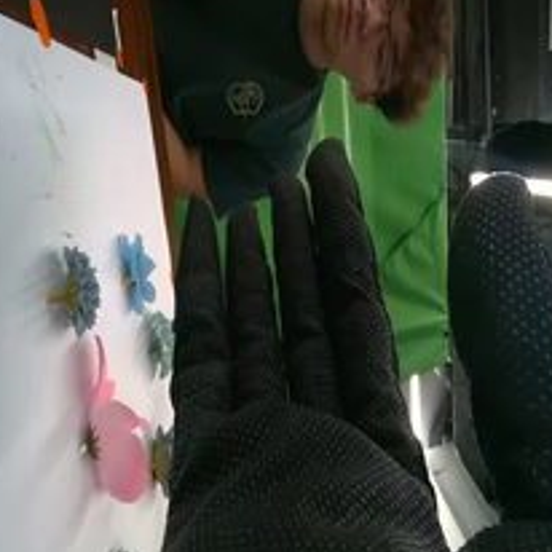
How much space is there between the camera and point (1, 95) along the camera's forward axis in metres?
0.187

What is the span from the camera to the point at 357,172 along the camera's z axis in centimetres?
144.0

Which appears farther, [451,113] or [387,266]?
[451,113]

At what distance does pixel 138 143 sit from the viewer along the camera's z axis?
37.0 centimetres

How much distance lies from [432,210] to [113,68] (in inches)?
57.81

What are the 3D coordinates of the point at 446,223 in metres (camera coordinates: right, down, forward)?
(0.839, -0.145, 1.459)

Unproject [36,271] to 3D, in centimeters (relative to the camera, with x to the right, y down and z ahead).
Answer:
(-15.6, -0.2, 20.0)

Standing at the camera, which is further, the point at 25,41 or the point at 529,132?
the point at 529,132

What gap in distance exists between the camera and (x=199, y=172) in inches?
27.37

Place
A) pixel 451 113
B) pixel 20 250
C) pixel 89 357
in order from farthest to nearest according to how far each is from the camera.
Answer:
pixel 451 113
pixel 89 357
pixel 20 250

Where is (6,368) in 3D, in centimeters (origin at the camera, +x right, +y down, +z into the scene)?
(-15.1, 2.9, 17.4)

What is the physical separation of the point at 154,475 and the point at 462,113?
2.994 meters

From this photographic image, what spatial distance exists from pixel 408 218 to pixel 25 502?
4.990ft

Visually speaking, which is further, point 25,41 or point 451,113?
point 451,113

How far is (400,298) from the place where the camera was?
1.486 meters

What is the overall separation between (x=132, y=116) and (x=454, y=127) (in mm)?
2956

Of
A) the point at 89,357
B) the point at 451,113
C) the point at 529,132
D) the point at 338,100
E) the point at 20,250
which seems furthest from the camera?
the point at 451,113

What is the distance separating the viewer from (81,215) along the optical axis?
0.823 ft

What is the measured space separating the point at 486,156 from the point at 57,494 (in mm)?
2853

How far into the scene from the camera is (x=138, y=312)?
31.6cm

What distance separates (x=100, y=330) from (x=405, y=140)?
1.452 metres

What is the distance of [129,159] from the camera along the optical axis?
34.4 centimetres

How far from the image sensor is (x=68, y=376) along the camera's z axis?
0.219 m
